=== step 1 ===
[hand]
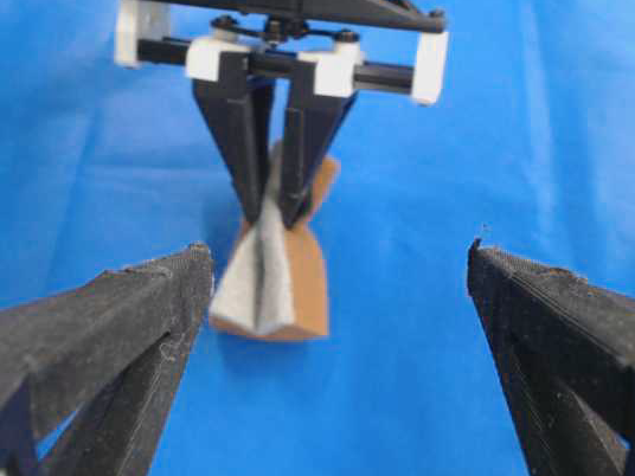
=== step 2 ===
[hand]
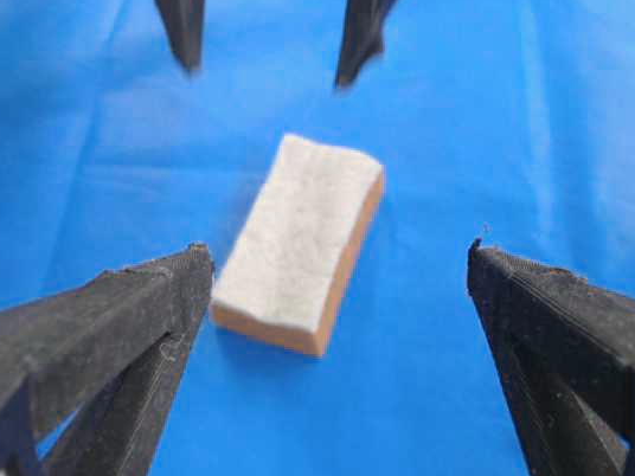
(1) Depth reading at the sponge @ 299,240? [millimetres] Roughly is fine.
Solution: 364
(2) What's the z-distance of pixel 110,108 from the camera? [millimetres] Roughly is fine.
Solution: 451
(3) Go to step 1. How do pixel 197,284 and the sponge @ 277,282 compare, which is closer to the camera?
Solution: pixel 197,284
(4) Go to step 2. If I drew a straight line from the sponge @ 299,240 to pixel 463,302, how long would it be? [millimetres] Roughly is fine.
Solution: 88
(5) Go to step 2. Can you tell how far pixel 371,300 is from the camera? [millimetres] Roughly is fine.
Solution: 378
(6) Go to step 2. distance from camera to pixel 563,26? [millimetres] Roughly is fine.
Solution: 468
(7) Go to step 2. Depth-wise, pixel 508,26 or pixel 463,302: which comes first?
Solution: pixel 463,302
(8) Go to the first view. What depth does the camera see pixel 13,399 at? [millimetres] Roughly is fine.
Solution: 90
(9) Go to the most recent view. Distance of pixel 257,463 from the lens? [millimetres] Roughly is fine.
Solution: 340
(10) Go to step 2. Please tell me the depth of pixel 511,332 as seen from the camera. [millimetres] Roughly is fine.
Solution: 138
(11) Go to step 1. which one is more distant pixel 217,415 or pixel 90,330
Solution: pixel 217,415
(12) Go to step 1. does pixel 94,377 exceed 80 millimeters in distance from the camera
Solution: Yes
